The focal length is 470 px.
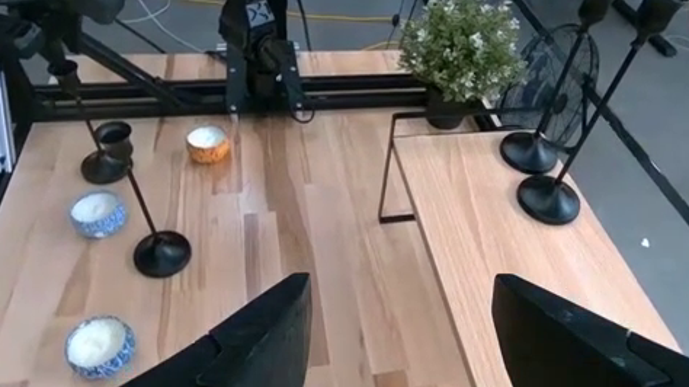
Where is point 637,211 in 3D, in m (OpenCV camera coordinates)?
(1.225, 0.075, 1.897)

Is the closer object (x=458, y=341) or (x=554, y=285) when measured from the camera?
(x=458, y=341)

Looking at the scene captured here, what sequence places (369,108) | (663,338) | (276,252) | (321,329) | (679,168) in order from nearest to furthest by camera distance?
(663,338)
(321,329)
(276,252)
(369,108)
(679,168)

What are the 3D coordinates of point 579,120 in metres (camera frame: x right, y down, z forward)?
(1.010, -0.315, 1.979)

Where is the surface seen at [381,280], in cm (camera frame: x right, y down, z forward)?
(4.9, 11.2, 60.3)

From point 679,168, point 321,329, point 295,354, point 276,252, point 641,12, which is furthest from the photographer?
point 679,168

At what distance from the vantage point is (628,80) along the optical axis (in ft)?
8.50

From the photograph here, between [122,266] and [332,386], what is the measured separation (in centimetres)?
29.8

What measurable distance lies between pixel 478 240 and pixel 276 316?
416 mm

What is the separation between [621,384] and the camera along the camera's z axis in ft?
0.20

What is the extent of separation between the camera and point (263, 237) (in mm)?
636

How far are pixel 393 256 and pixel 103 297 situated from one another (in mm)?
357

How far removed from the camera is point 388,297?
0.58m

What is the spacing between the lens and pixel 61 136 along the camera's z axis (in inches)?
29.24

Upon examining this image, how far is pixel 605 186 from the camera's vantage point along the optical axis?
1986 millimetres

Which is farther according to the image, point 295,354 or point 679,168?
point 679,168

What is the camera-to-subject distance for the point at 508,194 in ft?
1.69

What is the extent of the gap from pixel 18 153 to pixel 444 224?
63.1cm

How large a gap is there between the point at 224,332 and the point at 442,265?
1.279 ft

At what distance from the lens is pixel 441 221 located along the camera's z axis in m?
0.48

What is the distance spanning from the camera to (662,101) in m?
2.48

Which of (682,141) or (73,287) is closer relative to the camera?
(73,287)

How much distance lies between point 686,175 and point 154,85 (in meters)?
2.29
